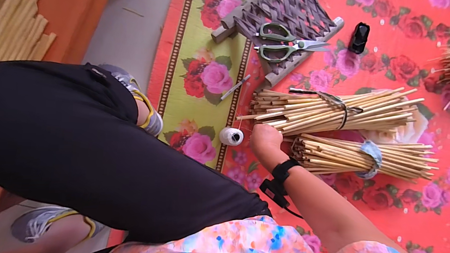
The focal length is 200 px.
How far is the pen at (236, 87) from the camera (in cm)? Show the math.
Edges: (220, 99), (250, 75)
Physical size across the line of sight: about 13.0 cm
Size in pixels = sqrt((250 - 220)^2 + (99 - 75)^2) = 38 px
Depth = focal length * physical size / size in pixels = 200 * 13.0 / 38 = 68.4 cm
